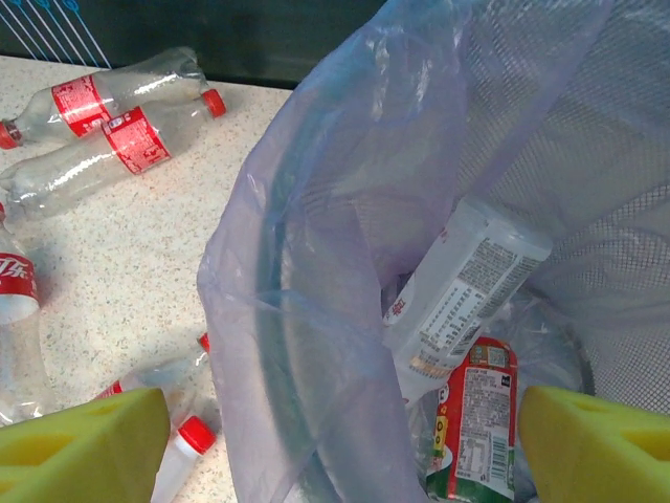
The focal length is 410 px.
**With columns numbered from the right edge, is the column shift that would bring the white-labelled bottle at [466, 283] to the centre positive or negative?
a) negative
b) positive**
b

**Sideways bump of the red-capped bottle at [188, 440] with the gripper: trailing edge is left or right, camera view?
a) right
b) left**
a

**To push the red-capped bottle at [188, 440] away from the white-labelled bottle at [466, 283], which side of the red-capped bottle at [188, 440] does my hand go on, left or right, from the camera's view?
a) left
b) right**
b

**With y measured upward from the image's bottom edge, which of the red-capped bottle at [188, 440] or the white-labelled bottle at [466, 283] comes first when sorting by y descending?
a) the red-capped bottle
b) the white-labelled bottle**
b

